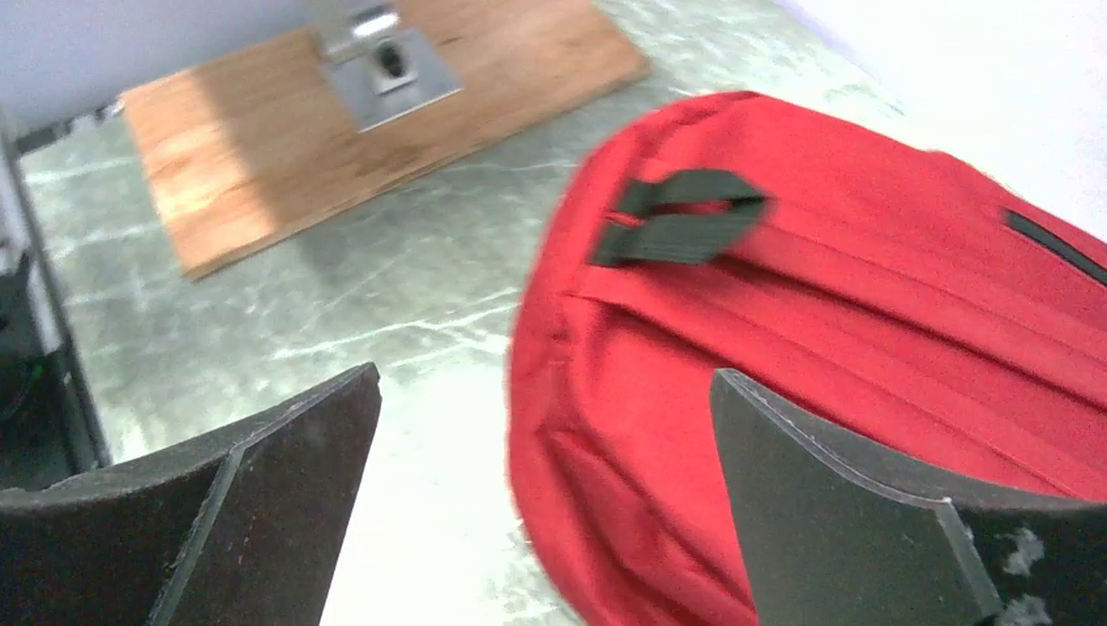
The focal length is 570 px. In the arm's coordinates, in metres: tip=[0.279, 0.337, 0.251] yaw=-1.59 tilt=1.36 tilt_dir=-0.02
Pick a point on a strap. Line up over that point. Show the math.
Strap: at (686, 240)
Going straight down, the gripper lands at: (550, 486)
Error right in the picture ~ 0.058 m
Error up in the picture ~ 0.086 m
Picture right, in the arm's axes = (cos(yaw), sin(yaw)) = (cos(-1.59), sin(-1.59)) = (-0.019, -1.000)
Picture up, in the arm's axes = (-sin(yaw), cos(yaw)) = (1.000, -0.019)
Move = error right * picture right + error up * picture up = 0.058 * (-0.019, -1.000) + 0.086 * (1.000, -0.019) = (0.085, -0.060) m
Goal = tip + move = (0.279, 0.337) + (0.085, -0.060) = (0.364, 0.277) m
Length of the move = sqrt(0.085**2 + (-0.060)**2) = 0.104 m
Lined up to begin with (within 0.02 m)? 0.104 >= 0.02, so no
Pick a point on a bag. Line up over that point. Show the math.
Bag: at (794, 251)
Going straight down, the gripper lands at: (550, 486)
Error right in the picture ~ 0.115 m
Error up in the picture ~ 0.096 m
Picture right, in the arm's axes = (cos(yaw), sin(yaw)) = (cos(-1.59), sin(-1.59)) = (-0.019, -1.000)
Picture up, in the arm's axes = (-sin(yaw), cos(yaw)) = (1.000, -0.019)
Move = error right * picture right + error up * picture up = 0.115 * (-0.019, -1.000) + 0.096 * (1.000, -0.019) = (0.094, -0.117) m
Goal = tip + move = (0.279, 0.337) + (0.094, -0.117) = (0.373, 0.220) m
Length of the move = sqrt(0.094**2 + (-0.117)**2) = 0.150 m
Lined up to begin with (within 0.02 m)? 0.150 >= 0.02, so no
